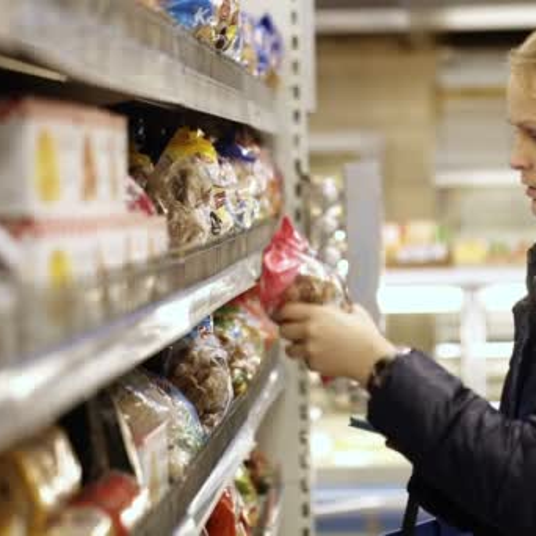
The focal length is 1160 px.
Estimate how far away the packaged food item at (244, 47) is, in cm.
224.6
